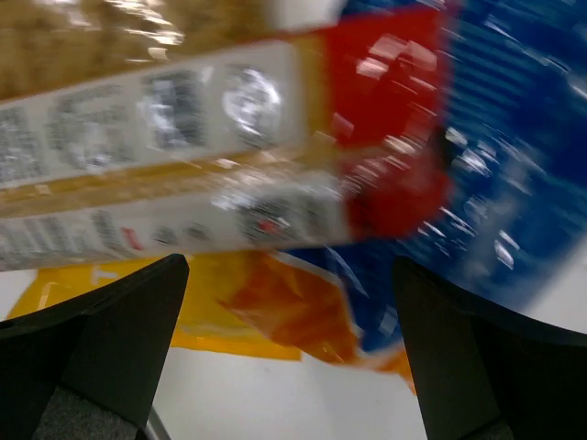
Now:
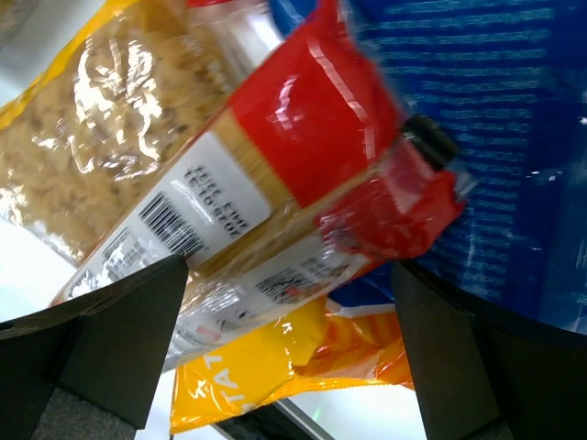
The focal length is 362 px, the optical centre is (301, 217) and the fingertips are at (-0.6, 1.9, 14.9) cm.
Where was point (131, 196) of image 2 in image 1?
[121, 56]
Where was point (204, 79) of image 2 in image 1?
out of view
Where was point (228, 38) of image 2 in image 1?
out of view
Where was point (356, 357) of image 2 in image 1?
[272, 306]
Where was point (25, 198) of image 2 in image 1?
out of view
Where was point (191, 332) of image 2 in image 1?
[115, 229]
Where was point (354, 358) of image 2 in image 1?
[270, 306]
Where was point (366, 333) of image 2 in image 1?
[293, 283]
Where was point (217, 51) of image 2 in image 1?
out of view
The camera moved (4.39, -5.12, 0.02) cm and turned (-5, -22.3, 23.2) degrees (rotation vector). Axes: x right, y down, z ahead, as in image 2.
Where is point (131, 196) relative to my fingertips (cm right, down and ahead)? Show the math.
In image 1: (121, 56)
Lens distortion: small
Without the rotation = (121, 56) rotated by (5, 22.3, -23.2) degrees = (220, 92)
Shift in y = 92 - 196 = -104 px
Pixels from centre = 92 - 217 = -125 px
Depth = (focal length · move down - pixels from centre · move ahead) / shift = (362 · (-5.12) - (-125) · 0.02) / (-104) = (-1853.44 - (-2.5)) / (-104) = -1850.94 / (-104) = 17.8 cm
Right of the camera = (x - centre x) · depth / focal length = (131 - 301) · 17.8 / 362 = -8.4 cm
Down from the camera = (y - centre y) · depth / focal length = (196 - 217) · 17.8 / 362 = -1.0 cm
Offset = (right, down, depth) - fingertips = (-8.4, -1.0, 17.8) - (-0.6, 1.9, 14.9) = (-7.8, -2.9, 2.9) cm
Would the fingertips close on that exact spot? no
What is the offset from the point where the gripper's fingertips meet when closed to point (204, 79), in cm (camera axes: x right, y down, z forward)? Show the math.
In image 1: out of view, so can't triangulate
Estimated depth ≈ 16.2 cm
Right of the camera = (x - centre x) · depth / focal length = (204 - 301) · 16.2 / 362 = -4.3 cm
Down from the camera = (y - centre y) · depth / focal length = (79 - 217) · 16.2 / 362 = -6.2 cm
Offset = (right, down, depth) - fingertips = (-4.3, -6.2, 16.2) - (-0.6, 1.9, 14.9) = (-3.7, -8.1, 1.3) cm
Would the fingertips close on that exact spot? no
